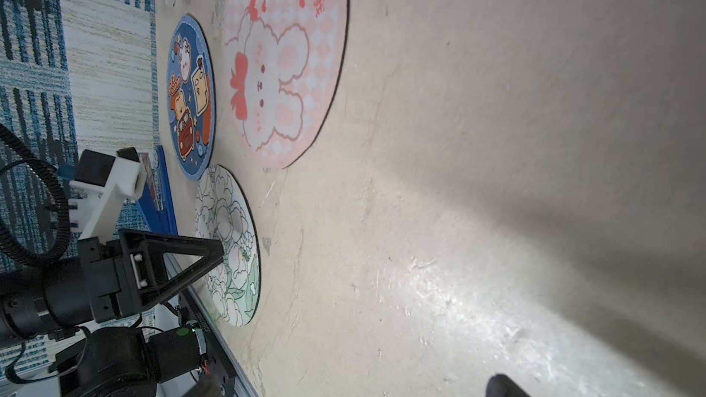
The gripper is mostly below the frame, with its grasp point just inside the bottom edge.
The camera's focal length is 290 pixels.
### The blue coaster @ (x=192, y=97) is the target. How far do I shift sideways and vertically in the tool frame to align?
205 millimeters left; 67 millimeters up.

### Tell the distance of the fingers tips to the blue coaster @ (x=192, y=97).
393 millimeters.

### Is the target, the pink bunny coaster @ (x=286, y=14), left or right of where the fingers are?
Left.

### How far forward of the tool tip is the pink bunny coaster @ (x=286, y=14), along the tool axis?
193 millimeters.

